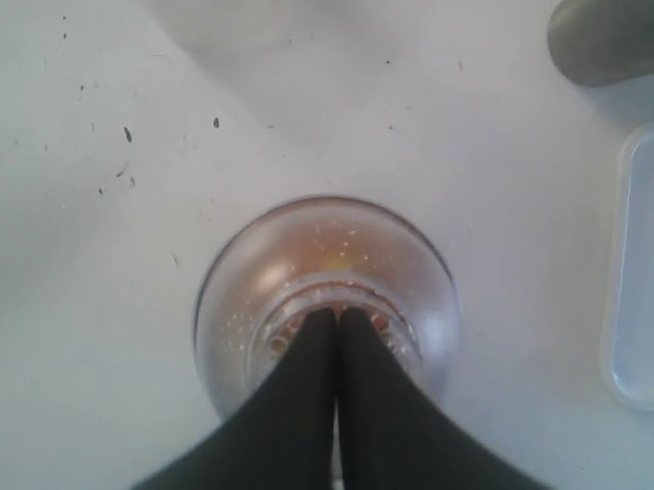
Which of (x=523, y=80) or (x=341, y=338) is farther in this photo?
(x=523, y=80)

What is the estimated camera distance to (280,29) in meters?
0.296

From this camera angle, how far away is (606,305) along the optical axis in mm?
311

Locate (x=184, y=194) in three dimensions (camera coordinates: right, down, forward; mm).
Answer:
(-82, -29, 300)

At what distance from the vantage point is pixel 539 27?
0.984ft

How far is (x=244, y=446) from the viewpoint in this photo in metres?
0.068

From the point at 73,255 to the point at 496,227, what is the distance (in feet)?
0.803

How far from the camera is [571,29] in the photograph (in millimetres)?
296

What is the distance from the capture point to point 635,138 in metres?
0.305

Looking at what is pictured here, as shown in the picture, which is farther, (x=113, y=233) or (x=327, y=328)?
(x=113, y=233)

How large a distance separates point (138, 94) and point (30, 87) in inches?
2.40

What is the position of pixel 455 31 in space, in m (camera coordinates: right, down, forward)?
(0.075, -0.124, 0.299)

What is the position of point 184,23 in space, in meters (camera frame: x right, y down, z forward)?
(-0.081, -0.126, 0.294)

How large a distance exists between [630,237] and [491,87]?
12.0 centimetres

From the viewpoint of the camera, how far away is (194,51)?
0.296 m

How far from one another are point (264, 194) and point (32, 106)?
0.460 feet

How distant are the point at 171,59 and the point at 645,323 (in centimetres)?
31.6

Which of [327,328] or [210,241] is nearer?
[327,328]

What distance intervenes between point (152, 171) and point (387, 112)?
0.458 ft

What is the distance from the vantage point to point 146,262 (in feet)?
0.992

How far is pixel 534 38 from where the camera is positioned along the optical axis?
0.984ft
